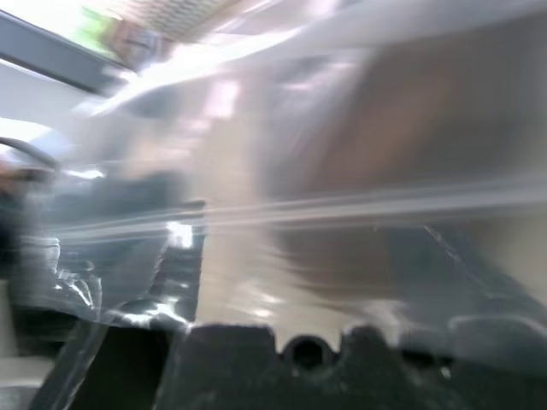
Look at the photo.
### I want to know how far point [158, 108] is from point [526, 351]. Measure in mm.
186 mm

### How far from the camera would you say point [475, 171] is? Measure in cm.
14.4 cm

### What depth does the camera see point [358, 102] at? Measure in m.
0.163 m

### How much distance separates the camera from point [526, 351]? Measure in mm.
75 mm

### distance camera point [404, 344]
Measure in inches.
4.3 in

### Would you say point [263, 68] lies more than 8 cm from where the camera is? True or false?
true

